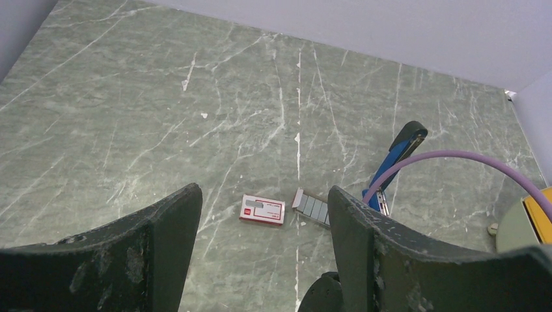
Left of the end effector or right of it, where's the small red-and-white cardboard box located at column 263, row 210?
From what I can see, left.

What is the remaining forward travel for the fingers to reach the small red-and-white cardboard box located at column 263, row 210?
I'd say 133 mm.

